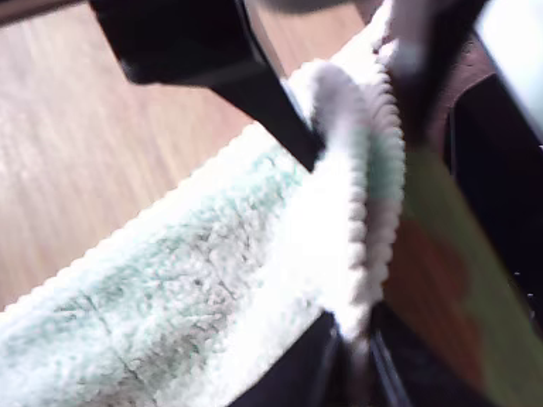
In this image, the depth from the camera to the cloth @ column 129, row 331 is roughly 21.9 cm.
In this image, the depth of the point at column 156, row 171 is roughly 25.1 cm.
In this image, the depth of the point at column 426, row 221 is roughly 21.1 cm.
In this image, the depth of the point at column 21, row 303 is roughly 24.1 cm.
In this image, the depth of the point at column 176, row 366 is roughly 21.5 cm.
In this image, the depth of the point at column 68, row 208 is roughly 26.2 cm.
